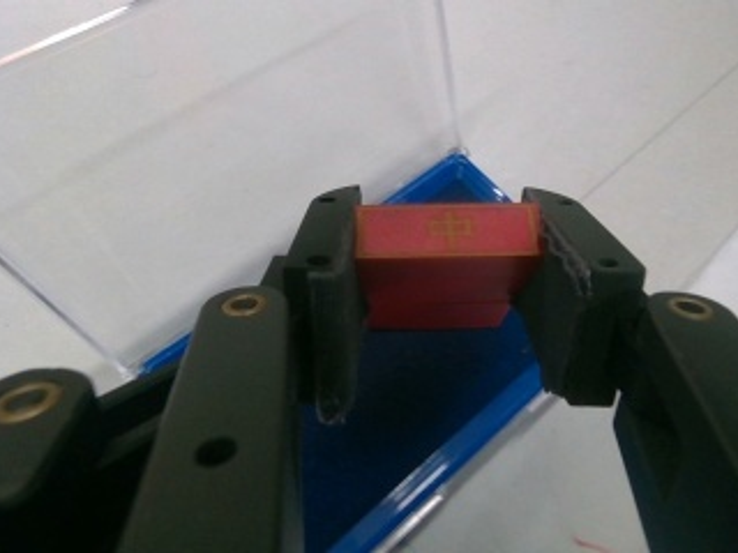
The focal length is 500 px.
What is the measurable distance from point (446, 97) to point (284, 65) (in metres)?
0.07

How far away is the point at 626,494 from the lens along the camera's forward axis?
0.485ft

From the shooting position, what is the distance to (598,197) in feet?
0.64

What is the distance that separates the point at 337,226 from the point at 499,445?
99 millimetres

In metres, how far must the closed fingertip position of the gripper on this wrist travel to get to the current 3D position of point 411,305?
0.01

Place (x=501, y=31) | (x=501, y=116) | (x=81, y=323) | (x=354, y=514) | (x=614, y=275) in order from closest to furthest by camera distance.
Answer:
(x=614, y=275) < (x=354, y=514) < (x=81, y=323) < (x=501, y=116) < (x=501, y=31)

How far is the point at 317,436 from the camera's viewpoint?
0.14m

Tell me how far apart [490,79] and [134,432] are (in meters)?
0.21

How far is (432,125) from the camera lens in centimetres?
21.3

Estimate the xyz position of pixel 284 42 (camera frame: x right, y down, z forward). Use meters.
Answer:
(-0.039, -0.109, 0.235)

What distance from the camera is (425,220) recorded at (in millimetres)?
101

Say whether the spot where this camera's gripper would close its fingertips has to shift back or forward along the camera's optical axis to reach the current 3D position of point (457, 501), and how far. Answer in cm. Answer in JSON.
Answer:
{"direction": "forward", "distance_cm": 4.2}

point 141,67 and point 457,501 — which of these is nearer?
point 457,501

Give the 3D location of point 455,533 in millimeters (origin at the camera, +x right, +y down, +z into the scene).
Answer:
(26, 76, 145)

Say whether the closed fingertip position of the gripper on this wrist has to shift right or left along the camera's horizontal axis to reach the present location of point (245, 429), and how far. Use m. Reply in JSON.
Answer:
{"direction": "left", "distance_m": 0.026}

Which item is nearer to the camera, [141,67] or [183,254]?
[183,254]

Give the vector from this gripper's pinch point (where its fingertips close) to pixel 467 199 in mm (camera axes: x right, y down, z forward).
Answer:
(23, -23, 72)

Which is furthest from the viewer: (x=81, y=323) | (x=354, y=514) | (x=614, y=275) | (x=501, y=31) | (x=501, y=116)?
(x=501, y=31)

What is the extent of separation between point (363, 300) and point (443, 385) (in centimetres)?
5.7

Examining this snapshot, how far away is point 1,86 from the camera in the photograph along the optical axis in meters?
0.23

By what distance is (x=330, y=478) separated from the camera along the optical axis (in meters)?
0.14

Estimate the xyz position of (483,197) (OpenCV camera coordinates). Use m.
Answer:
(0.042, -0.029, 0.179)

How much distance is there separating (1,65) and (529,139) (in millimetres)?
232

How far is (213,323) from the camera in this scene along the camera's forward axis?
0.07 meters

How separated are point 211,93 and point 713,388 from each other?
0.22 metres

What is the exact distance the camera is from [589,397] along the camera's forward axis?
8.7 centimetres
